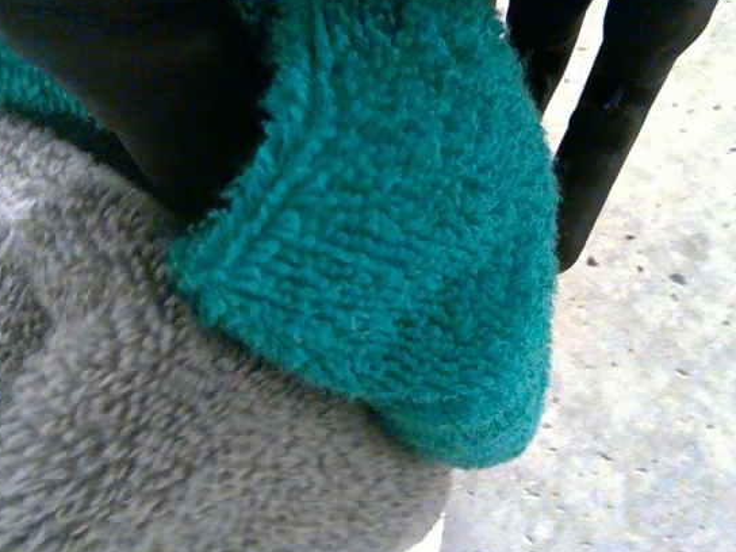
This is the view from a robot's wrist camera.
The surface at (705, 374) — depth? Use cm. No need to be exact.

Approximately 45 centimetres

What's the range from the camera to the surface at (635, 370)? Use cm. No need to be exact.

Approximately 46 centimetres

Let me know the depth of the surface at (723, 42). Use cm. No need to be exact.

Approximately 46 centimetres

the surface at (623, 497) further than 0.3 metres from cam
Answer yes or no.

Yes

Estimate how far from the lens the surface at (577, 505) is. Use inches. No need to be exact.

Approximately 18 inches

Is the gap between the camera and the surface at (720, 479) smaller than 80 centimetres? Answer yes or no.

Yes

